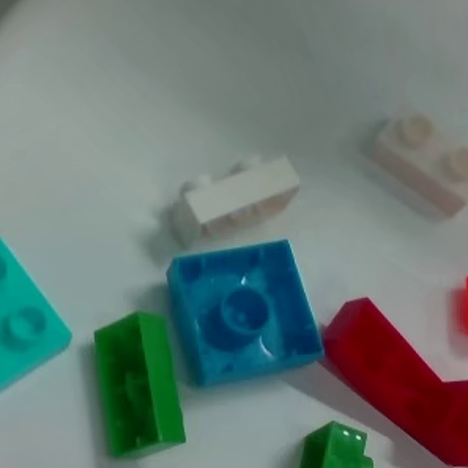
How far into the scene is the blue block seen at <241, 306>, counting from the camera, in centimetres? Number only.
24.0
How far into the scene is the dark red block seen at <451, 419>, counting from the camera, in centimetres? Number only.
24.0
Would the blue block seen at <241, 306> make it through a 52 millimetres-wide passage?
yes
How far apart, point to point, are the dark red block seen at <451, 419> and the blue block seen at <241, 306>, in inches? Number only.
2.3
